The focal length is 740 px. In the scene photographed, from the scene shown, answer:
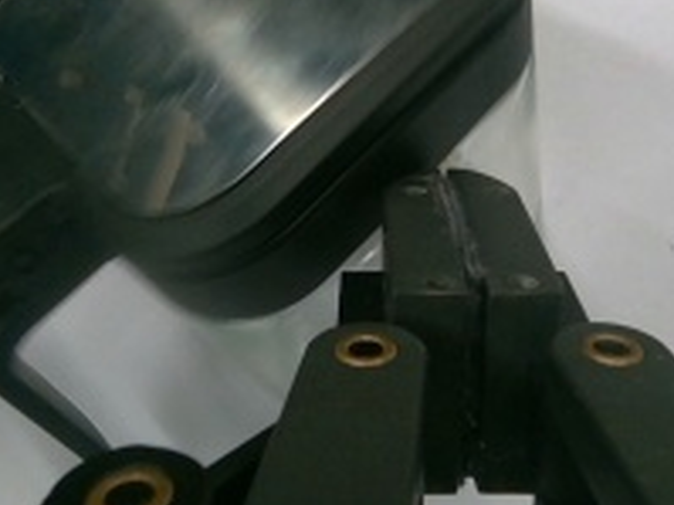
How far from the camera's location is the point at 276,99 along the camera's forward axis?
0.362 ft

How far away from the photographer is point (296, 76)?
11.1 centimetres

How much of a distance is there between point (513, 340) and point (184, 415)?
11.6 centimetres

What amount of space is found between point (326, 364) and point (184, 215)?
0.149 ft

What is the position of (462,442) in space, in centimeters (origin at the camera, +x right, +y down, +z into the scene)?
(1.4, 2.0, 8.1)

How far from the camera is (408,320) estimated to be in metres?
0.078

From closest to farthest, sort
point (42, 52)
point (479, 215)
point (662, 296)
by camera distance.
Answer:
point (479, 215)
point (42, 52)
point (662, 296)

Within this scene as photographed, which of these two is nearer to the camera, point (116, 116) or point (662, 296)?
point (116, 116)

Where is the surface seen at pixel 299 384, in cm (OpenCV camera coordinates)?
(-0.3, 1.2, 6.7)

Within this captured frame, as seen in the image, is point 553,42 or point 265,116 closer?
point 265,116

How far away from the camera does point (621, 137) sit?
17.9cm

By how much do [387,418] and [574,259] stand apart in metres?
0.118

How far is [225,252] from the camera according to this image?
10.7 cm

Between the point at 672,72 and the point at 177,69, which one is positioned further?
the point at 672,72

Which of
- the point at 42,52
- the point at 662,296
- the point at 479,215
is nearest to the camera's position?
the point at 479,215

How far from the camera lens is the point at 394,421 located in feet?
0.202

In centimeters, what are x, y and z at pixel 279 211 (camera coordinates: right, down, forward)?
(-0.8, -0.6, 10.6)

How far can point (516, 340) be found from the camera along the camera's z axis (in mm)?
76

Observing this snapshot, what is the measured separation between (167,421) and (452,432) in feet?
0.366

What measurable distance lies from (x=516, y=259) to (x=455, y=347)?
0.012 meters

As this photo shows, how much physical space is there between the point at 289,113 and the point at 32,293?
5.2 centimetres

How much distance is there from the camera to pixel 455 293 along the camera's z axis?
0.076 meters

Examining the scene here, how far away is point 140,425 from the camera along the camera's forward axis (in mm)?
178
